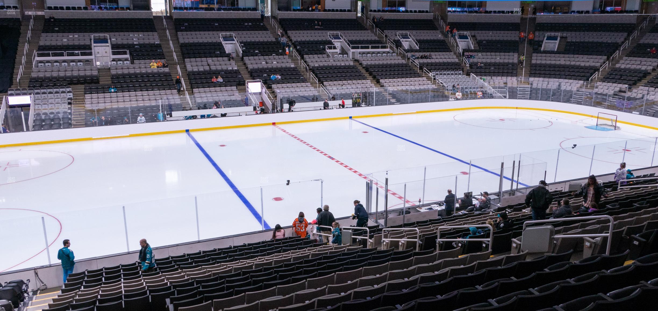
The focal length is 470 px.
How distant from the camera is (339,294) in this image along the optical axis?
505 cm

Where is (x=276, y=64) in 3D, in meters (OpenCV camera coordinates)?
(-3.41, -5.98, 30.48)

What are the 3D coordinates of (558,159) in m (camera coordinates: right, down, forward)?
(6.49, 0.11, 13.15)

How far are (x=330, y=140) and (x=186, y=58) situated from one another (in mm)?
13969

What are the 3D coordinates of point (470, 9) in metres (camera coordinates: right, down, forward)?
(12.64, -13.07, 41.66)

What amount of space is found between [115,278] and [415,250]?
199 inches

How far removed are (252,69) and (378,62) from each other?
929 centimetres

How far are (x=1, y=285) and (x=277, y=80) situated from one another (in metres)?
22.1

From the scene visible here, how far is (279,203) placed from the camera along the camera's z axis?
36.1 feet

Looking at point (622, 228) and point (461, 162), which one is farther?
point (461, 162)

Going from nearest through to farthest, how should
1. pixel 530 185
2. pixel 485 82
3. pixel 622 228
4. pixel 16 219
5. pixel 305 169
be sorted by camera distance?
pixel 622 228, pixel 16 219, pixel 530 185, pixel 305 169, pixel 485 82

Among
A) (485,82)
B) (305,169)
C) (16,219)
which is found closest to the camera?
(16,219)

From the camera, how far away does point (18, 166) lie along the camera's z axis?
16.7 metres

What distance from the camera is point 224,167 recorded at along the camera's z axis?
1638 cm

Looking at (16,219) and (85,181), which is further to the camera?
(85,181)

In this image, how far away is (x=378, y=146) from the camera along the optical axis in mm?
19453

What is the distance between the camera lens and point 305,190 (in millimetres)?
11000

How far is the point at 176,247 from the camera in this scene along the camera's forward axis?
32.3 ft

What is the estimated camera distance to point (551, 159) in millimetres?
13109

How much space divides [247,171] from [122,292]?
974 cm

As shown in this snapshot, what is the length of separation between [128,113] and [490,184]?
1673cm

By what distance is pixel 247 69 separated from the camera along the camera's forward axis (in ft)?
98.7

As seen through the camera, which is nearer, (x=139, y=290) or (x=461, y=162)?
(x=139, y=290)
